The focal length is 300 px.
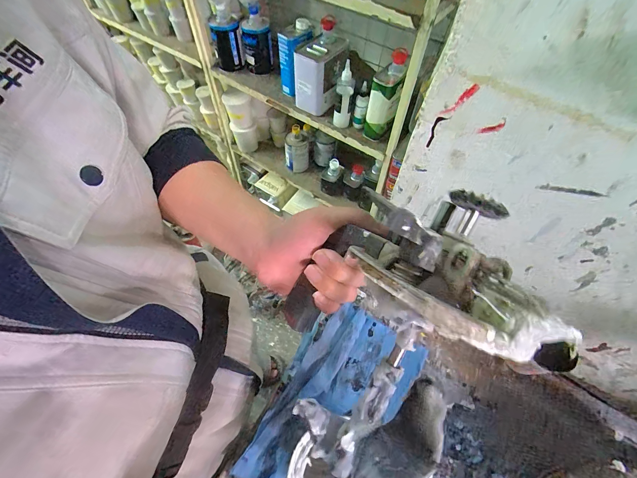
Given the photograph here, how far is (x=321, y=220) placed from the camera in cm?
27.2

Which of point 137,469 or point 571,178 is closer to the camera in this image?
point 137,469

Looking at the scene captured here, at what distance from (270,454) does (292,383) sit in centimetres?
9.2

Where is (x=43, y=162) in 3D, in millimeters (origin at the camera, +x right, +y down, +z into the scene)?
(-166, -46, 180)

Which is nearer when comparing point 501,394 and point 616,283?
point 616,283

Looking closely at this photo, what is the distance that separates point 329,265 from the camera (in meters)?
0.27

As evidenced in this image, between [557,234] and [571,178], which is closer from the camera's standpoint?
[571,178]

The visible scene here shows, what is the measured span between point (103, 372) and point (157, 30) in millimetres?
1115

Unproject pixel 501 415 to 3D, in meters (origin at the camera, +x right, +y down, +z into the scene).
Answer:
(0.266, 0.258, 0.434)

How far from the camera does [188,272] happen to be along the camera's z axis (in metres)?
0.32

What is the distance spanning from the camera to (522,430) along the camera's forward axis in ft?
1.39

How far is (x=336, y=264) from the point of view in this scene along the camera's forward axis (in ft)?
0.87

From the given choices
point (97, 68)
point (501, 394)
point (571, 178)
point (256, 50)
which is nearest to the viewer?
point (97, 68)

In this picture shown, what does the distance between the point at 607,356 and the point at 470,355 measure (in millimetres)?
165

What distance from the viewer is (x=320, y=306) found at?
282 millimetres

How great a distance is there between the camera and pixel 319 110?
2.899 ft

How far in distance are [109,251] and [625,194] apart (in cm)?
42.7

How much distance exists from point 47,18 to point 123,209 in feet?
0.42

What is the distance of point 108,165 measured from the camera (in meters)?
0.22

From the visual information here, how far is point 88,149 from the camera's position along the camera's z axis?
0.20 metres

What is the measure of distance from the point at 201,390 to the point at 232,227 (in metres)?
0.18

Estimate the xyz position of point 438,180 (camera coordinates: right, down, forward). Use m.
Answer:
(0.156, -0.076, 0.388)

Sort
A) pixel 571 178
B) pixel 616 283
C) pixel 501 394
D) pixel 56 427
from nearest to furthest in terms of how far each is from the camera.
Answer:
pixel 56 427, pixel 571 178, pixel 616 283, pixel 501 394
